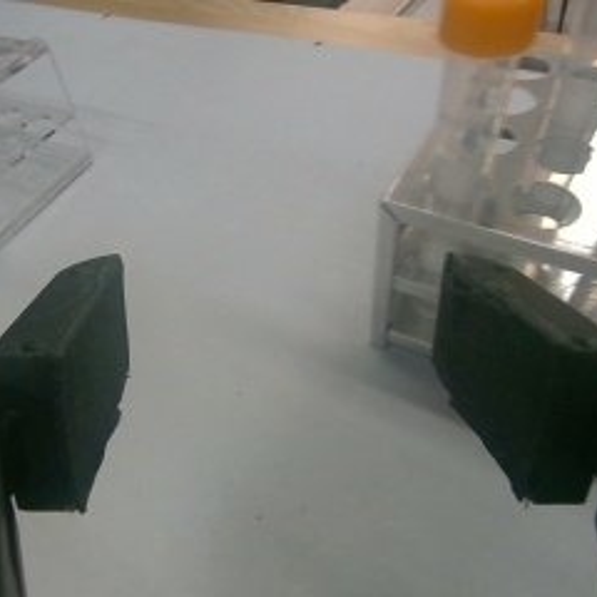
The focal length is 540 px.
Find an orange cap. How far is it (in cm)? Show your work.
Pixel: (486, 31)
Opposite edges: (441, 28), (538, 28)
Size in pixels = 538 − 441 = 97 px
Actual size ≈ 2.0 cm
Distance = focal length × actual size / size in pixels = 540 × 2.0 / 97 = 11.1 cm
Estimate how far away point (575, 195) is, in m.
0.147
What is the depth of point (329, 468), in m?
0.182
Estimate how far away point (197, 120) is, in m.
0.333
